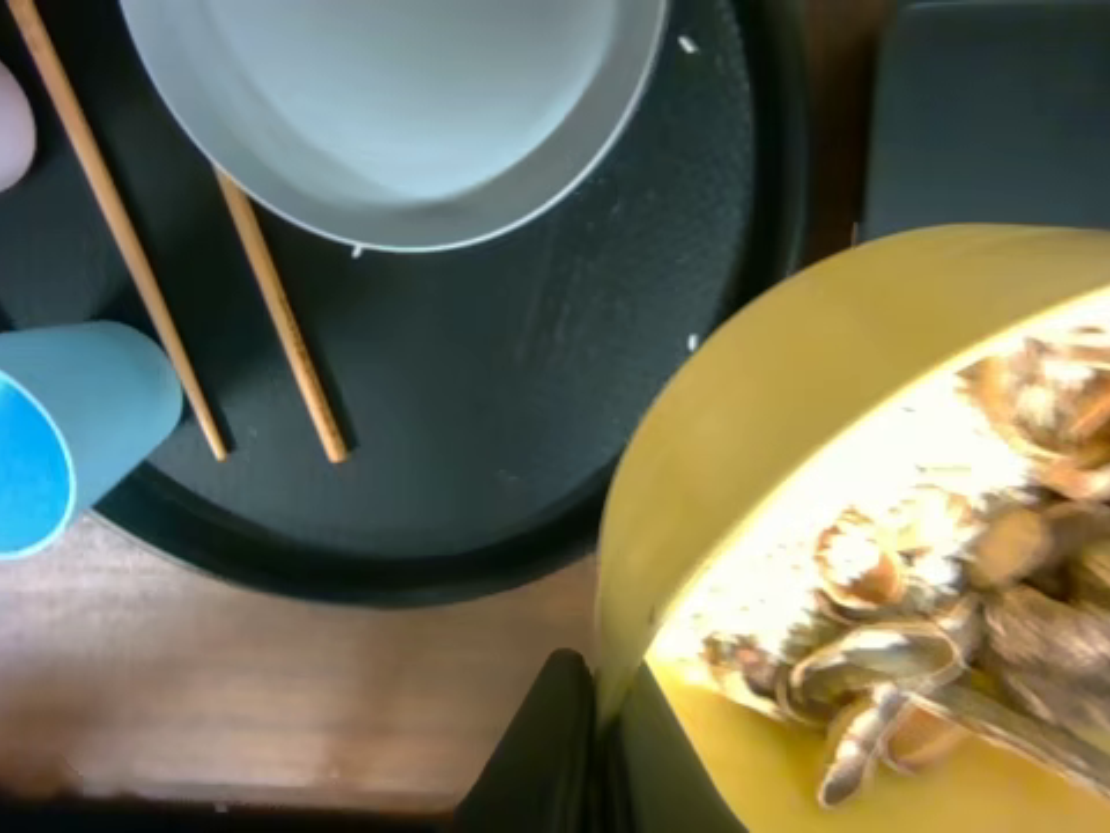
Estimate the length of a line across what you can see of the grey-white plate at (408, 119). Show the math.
True span ≈ 16.0 cm
Edges: (183, 126), (623, 126)
Span in the image = 623 - 183 = 440 px
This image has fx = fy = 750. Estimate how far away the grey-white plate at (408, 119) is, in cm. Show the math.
Distance from the camera = focal length · true span / span in the image = 750 · 16.0 / 440 = 27.3 cm
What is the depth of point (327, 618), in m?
0.37
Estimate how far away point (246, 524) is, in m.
0.35
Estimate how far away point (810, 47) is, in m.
0.26
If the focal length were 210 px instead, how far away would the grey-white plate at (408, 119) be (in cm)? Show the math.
Distance from the camera = focal length · true span / span in the image = 210 · 16.0 / 440 = 7.6 cm
